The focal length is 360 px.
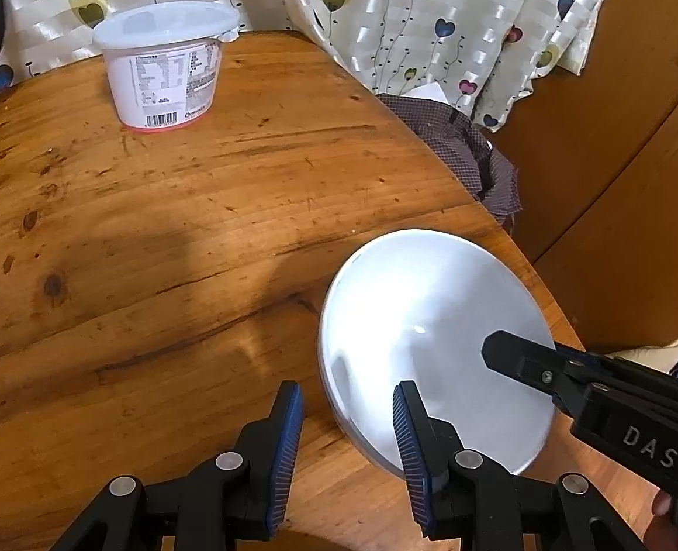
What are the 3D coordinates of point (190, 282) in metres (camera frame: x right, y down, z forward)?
(-0.082, 0.003, 0.187)

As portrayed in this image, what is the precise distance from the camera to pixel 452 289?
17.1 cm

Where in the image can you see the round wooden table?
(142,236)

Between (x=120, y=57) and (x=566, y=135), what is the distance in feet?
2.869

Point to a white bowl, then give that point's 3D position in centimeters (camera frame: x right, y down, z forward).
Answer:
[433,340], at (4.8, 3.2, 17.5)

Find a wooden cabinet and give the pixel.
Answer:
(663,109)

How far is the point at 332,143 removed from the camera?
0.288 m

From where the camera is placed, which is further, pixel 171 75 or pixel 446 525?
pixel 171 75

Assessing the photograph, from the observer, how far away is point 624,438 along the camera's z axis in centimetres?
6.8

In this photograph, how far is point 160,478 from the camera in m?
0.128

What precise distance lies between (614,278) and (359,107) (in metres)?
0.766

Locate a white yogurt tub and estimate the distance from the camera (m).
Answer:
[165, 71], 0.204 m

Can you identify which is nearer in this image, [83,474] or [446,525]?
[446,525]

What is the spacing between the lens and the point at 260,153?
25.9 cm

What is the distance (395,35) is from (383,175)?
0.520m

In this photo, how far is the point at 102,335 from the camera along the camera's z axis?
0.156 m

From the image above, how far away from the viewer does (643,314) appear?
0.642 m

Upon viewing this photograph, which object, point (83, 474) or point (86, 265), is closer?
point (83, 474)

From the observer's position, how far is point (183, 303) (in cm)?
17.9

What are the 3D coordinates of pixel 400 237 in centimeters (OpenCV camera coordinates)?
(2.7, -1.7, 15.8)
